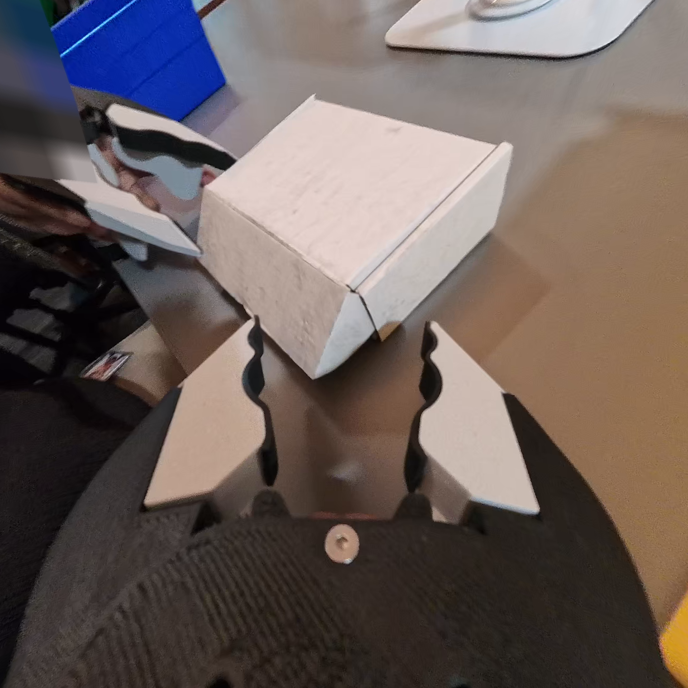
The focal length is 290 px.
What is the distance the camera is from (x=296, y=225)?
0.152 m

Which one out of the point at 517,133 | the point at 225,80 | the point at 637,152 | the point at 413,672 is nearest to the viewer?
the point at 413,672

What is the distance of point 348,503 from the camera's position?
14.3 cm

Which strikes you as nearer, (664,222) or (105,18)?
(664,222)

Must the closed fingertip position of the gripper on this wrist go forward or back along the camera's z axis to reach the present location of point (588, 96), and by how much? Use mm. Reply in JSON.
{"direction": "forward", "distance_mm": 54}

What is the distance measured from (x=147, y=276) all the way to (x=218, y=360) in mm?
232

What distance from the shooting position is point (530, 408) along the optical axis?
0.137 meters

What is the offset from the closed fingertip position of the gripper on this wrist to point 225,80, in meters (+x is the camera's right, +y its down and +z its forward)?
(-0.166, -0.354, 0.251)

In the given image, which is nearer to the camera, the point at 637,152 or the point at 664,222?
the point at 664,222

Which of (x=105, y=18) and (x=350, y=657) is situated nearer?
(x=350, y=657)

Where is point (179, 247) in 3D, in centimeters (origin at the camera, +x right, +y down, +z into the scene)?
(-10.8, -6.3, 19.0)

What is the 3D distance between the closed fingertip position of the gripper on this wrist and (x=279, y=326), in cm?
3.9

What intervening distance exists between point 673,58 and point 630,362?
0.235 m

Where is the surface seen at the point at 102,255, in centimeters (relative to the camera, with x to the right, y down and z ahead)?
(-23.2, -8.5, 27.7)

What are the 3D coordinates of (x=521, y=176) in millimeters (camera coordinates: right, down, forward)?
(120, -113, 195)

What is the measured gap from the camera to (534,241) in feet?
0.566

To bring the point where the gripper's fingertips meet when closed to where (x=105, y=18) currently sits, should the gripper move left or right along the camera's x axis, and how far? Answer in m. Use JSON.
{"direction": "left", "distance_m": 0.349}

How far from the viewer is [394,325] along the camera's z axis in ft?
0.548

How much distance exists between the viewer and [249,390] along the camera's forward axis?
0.094 meters

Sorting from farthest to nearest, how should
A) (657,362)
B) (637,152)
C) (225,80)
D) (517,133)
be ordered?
(225,80)
(517,133)
(637,152)
(657,362)

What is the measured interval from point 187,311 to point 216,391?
0.178 meters

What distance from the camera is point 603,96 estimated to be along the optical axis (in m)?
0.203

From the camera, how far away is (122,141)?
8.43 inches

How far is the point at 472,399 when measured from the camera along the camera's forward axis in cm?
8.5

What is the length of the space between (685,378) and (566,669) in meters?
0.149

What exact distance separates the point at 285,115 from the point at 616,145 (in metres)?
0.305

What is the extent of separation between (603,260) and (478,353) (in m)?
0.085
